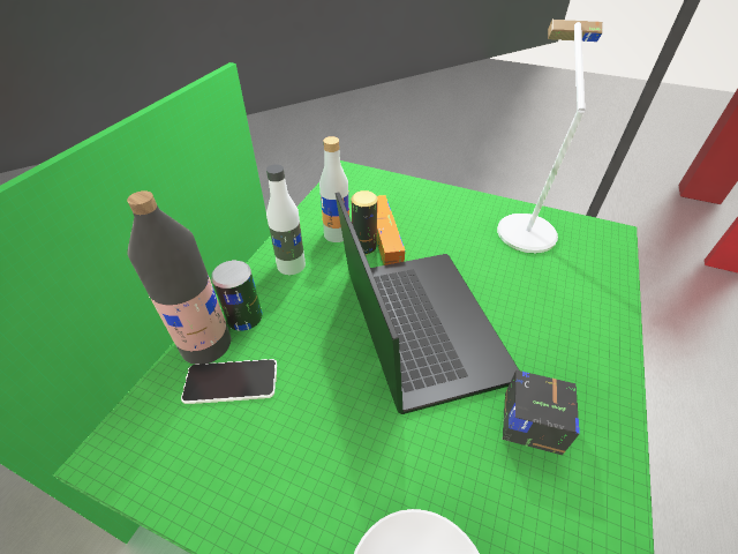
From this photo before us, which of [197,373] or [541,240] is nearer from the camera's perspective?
[197,373]

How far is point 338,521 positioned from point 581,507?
328mm

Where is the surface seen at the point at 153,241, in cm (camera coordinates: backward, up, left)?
(-55.0, 4.6, 28.0)

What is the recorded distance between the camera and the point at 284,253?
83.5cm

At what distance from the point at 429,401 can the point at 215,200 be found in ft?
2.889

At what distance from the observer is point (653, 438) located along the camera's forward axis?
152.7 centimetres

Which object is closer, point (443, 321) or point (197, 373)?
point (197, 373)

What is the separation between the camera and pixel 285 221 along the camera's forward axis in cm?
78.1

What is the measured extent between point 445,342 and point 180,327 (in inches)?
17.24

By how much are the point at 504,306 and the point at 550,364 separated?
14.0 cm

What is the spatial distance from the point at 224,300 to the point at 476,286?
0.486 meters

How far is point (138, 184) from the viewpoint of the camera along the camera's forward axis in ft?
3.150

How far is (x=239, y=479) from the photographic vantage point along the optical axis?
23.28 inches

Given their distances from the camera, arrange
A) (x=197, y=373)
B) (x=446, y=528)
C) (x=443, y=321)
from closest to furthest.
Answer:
(x=446, y=528)
(x=197, y=373)
(x=443, y=321)

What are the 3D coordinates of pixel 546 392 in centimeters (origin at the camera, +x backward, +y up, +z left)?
(-60.9, -16.7, -25.6)

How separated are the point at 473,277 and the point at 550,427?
36.5cm

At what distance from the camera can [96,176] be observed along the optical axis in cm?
85.8

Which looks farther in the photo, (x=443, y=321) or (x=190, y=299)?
(x=443, y=321)

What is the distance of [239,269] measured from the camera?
714mm

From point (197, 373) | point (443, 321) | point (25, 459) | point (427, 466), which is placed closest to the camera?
point (427, 466)

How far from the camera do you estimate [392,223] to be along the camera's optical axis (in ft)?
3.076

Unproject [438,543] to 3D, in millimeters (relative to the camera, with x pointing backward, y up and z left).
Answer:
(-523, -329, -86)

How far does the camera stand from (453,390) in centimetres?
67.8
